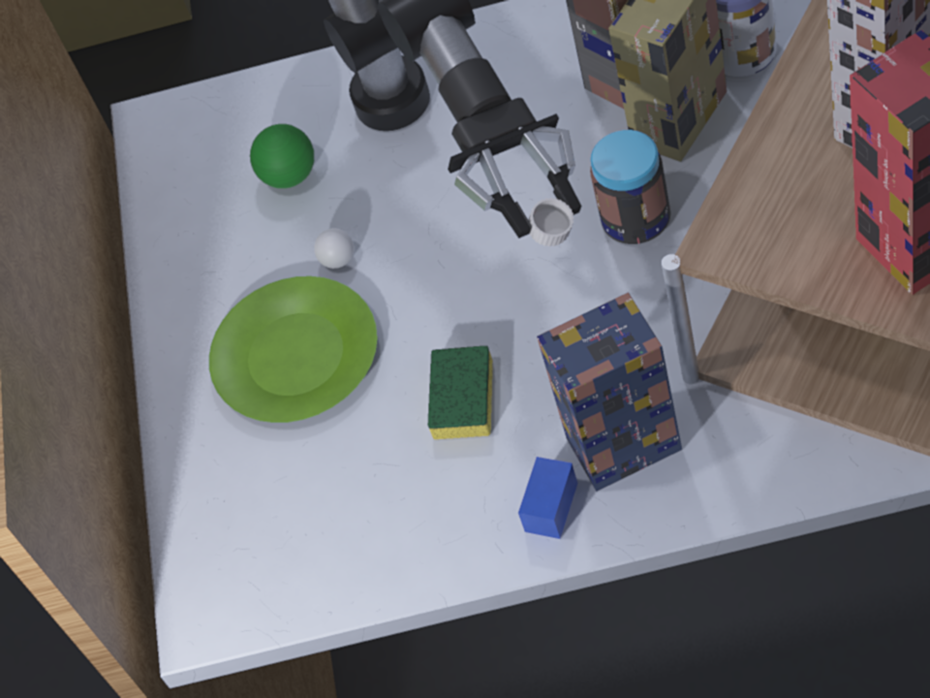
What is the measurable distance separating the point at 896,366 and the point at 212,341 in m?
0.657

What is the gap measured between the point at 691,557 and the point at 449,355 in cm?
30.1

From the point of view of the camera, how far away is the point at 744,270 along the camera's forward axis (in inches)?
64.80

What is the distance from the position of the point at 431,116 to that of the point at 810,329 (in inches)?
19.04

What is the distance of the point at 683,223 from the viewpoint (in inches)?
75.33

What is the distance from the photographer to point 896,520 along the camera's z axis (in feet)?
8.944

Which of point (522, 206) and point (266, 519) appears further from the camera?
point (522, 206)

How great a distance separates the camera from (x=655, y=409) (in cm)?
170.5

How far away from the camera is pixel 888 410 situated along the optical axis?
1.745 meters

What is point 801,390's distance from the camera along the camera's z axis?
1.773 m

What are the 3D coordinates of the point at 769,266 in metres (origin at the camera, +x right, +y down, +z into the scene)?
(0.256, -0.069, 1.644)

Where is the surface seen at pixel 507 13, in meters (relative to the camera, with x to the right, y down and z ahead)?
(0.045, -0.361, 2.107)

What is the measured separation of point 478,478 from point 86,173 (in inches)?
21.93

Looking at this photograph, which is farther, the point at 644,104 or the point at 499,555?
the point at 644,104

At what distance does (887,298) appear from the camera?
1605 mm

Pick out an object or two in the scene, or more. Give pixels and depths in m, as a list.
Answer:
- box (668,69): 1.842 m
- block (547,497): 1.734 m

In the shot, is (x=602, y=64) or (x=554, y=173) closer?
(x=554, y=173)

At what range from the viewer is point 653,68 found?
184.7 centimetres
